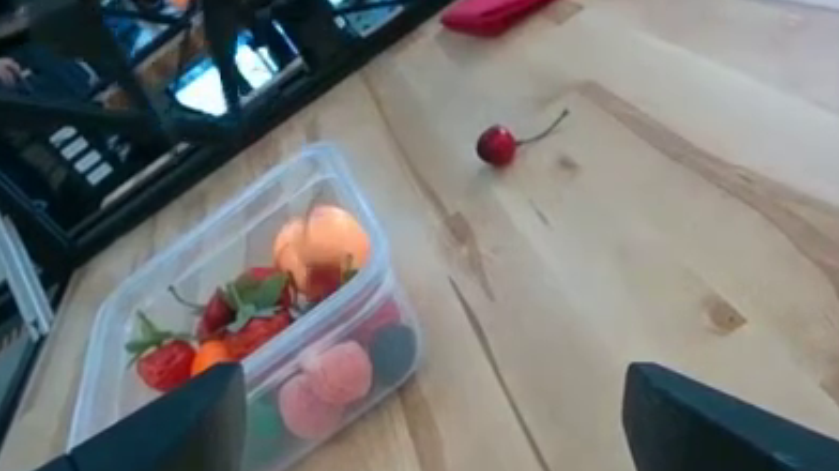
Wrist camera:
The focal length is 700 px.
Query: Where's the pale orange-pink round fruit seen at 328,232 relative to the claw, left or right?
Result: left
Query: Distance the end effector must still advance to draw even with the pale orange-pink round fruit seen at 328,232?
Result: 262 mm
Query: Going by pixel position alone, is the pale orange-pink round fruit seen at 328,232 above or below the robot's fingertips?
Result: above
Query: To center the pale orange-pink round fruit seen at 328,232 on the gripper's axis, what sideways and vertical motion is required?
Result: left: 45 mm, down: 54 mm
